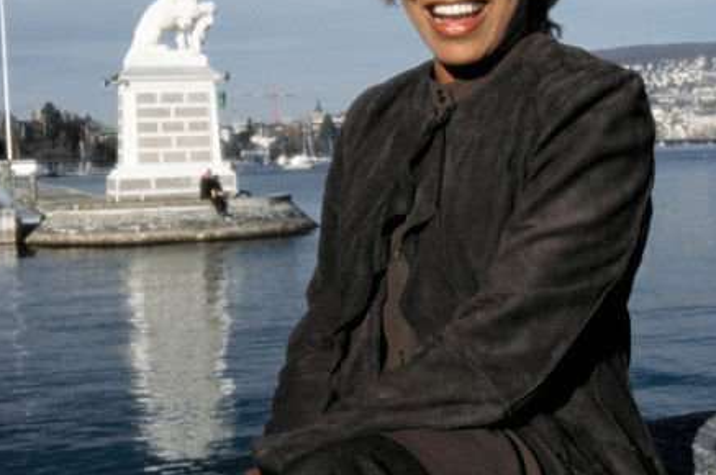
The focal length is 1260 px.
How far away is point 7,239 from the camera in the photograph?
117 ft

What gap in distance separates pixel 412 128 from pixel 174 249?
3177cm

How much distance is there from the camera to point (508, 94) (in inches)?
82.4

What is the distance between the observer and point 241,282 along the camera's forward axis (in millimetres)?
26420

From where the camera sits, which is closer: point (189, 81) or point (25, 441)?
point (25, 441)

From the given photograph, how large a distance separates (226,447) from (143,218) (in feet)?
78.4

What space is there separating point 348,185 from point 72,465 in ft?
31.4

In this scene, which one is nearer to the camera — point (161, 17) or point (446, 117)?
point (446, 117)

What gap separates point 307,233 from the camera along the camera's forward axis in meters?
37.9

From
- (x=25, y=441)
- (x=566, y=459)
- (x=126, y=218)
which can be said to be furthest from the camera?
(x=126, y=218)

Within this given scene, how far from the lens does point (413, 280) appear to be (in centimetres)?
208

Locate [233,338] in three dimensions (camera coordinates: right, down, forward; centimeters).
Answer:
(-185, 150, 1902)

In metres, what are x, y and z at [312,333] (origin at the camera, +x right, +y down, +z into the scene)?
(-0.08, 0.16, 2.17)

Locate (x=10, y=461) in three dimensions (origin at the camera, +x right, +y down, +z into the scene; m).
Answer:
(-3.09, 1.99, 11.59)

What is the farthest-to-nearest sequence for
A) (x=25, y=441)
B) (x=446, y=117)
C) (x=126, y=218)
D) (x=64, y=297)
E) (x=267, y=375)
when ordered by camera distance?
(x=126, y=218) > (x=64, y=297) > (x=267, y=375) > (x=25, y=441) > (x=446, y=117)

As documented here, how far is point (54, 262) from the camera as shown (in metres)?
31.7

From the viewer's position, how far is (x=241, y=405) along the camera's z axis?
546 inches

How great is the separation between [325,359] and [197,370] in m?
14.2

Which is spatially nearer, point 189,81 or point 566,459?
point 566,459

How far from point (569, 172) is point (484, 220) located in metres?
0.17

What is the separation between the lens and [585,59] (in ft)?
6.76

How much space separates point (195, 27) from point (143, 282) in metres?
12.5

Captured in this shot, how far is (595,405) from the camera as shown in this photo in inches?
75.7
